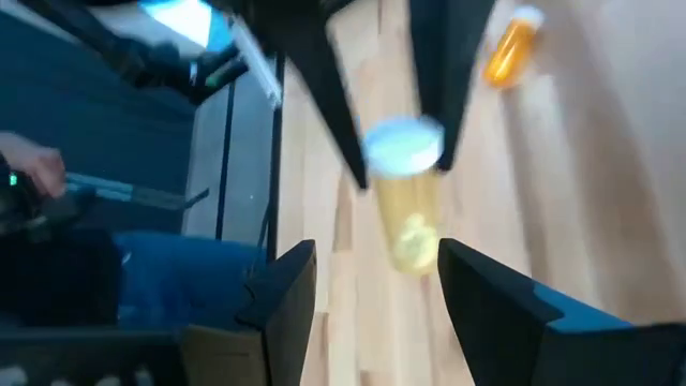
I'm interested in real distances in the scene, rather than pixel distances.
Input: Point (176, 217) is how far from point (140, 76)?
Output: Approximately 1.87 metres
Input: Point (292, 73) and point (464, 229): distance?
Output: Approximately 0.38 metres
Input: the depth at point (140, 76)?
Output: Approximately 0.61 metres
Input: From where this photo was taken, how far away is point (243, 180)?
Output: Approximately 1.99 metres
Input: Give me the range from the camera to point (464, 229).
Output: Approximately 0.32 metres
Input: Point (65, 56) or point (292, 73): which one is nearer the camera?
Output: Point (292, 73)
